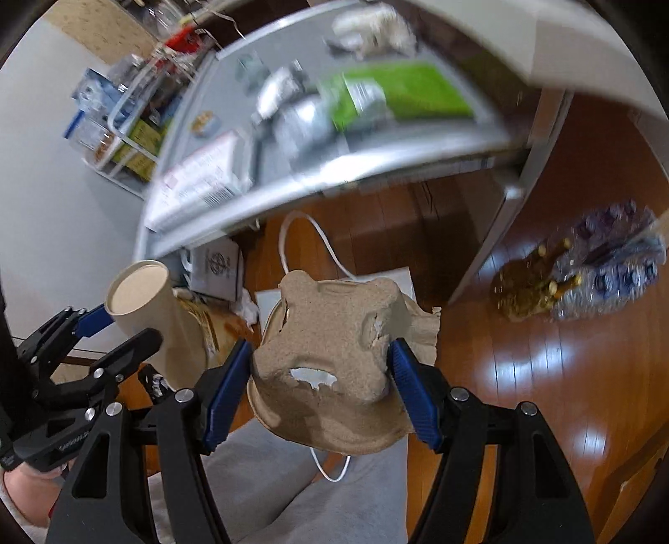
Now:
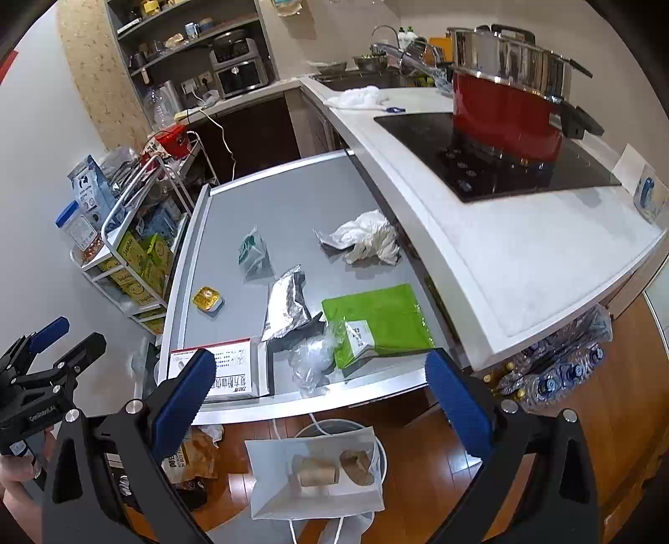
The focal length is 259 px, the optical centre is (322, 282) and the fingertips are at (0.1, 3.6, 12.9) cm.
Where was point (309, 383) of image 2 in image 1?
[302, 159]
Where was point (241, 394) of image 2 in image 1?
[218, 190]
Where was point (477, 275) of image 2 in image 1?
out of view
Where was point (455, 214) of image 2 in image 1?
out of view
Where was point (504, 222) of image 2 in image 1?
out of view
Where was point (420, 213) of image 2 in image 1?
out of view
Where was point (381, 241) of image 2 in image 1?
[392, 28]
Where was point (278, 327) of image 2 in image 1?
[267, 108]
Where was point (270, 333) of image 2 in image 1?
[258, 116]
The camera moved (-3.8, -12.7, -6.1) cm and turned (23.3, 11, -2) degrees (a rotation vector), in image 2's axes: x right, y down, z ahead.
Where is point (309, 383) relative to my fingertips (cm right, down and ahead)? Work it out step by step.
In image 1: (302, 159)
Lens distortion: too large to triangulate
Estimated depth ≈ 26.9 cm
Right of the camera ≈ -1.5 cm
Down from the camera ≈ 11.1 cm
From the fingertips = (right, down, depth) − fingertips = (-1.5, 11.1, 26.9) − (0.1, 3.6, 12.9) = (-1.6, 7.5, 14.0) cm
If I closed now, would that point be between the fingertips? no
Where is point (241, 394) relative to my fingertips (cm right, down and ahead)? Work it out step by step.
In image 1: (218, 190)
Lens distortion: too large to triangulate
Estimated depth ≈ 25.8 cm
Right of the camera ≈ -9.0 cm
Down from the camera ≈ 12.5 cm
From the fingertips = (right, down, depth) − fingertips = (-9.0, 12.5, 25.8) − (0.1, 3.6, 12.9) = (-9.1, 8.9, 12.9) cm
If I closed now, would that point be between the fingertips? no
